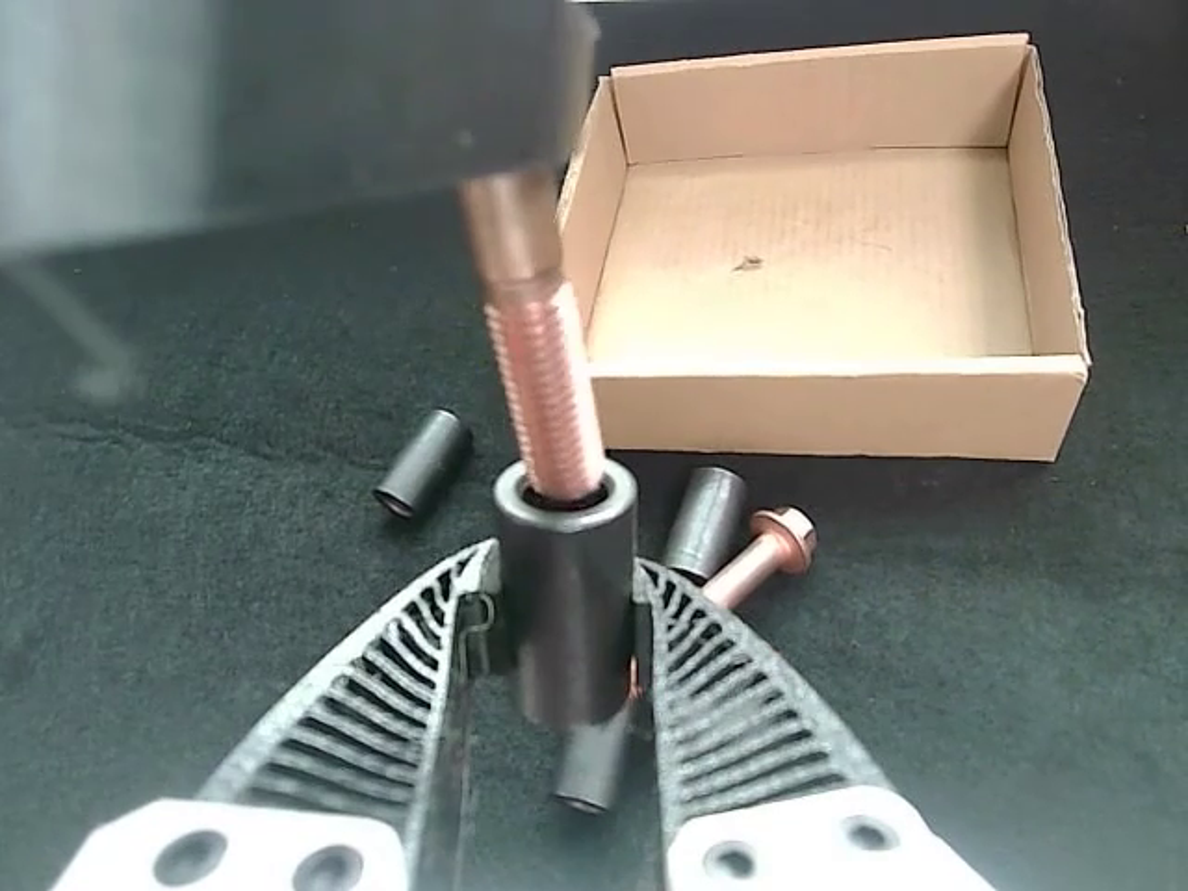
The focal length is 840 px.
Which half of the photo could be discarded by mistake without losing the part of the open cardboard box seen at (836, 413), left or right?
left
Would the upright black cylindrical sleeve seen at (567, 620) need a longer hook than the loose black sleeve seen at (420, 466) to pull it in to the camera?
no
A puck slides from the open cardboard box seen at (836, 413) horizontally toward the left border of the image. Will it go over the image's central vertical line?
yes
